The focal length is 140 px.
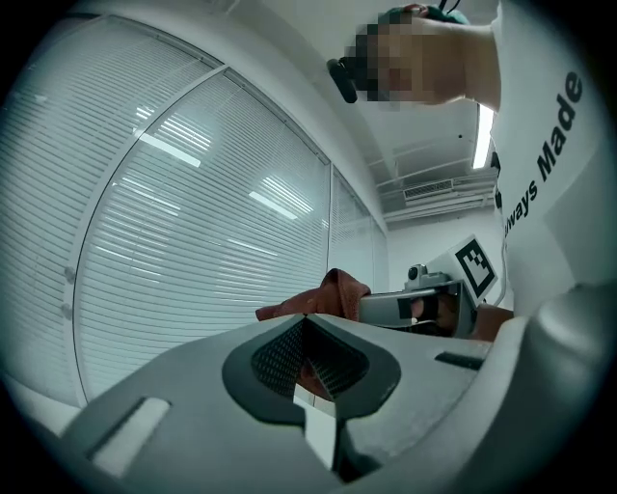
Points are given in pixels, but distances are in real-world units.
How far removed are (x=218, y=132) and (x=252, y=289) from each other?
70.6 centimetres

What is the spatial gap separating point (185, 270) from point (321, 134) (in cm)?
147.6

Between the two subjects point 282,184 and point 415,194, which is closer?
point 282,184

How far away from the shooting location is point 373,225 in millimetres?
2137

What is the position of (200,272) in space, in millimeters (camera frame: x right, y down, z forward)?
(-367, 93, 418)

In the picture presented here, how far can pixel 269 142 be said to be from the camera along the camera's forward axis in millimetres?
717

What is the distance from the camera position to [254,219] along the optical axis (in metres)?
0.611

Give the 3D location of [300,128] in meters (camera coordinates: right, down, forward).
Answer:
(-0.068, -0.873, 0.922)

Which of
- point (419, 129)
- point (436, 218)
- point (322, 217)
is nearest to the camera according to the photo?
point (322, 217)

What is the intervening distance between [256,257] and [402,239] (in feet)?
10.729

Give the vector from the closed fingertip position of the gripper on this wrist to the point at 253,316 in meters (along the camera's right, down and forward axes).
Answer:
(-0.238, 0.241, 0.429)

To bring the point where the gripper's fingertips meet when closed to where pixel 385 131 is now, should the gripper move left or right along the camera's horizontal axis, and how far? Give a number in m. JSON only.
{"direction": "right", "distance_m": 1.176}

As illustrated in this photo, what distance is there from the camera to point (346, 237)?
127.3 centimetres

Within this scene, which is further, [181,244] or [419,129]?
[419,129]

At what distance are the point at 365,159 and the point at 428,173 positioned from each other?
140.9 cm

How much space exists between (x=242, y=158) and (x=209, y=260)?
1.547 feet

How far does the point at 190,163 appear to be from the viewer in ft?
1.334

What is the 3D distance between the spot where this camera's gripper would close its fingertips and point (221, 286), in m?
0.492

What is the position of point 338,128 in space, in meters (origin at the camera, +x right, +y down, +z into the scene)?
(0.387, -1.530, 1.596)

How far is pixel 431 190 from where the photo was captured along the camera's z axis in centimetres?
210.2

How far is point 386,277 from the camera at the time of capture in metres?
2.451

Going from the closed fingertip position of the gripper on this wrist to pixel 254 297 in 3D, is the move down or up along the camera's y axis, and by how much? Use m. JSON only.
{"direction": "down", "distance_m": 0.163}

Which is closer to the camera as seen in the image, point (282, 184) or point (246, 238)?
point (246, 238)

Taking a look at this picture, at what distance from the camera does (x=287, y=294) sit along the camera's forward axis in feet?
2.268

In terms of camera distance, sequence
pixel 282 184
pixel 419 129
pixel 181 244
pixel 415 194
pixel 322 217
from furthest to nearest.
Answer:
pixel 415 194
pixel 419 129
pixel 322 217
pixel 282 184
pixel 181 244

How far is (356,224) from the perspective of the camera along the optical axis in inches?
60.04

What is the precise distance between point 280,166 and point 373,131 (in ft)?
6.742
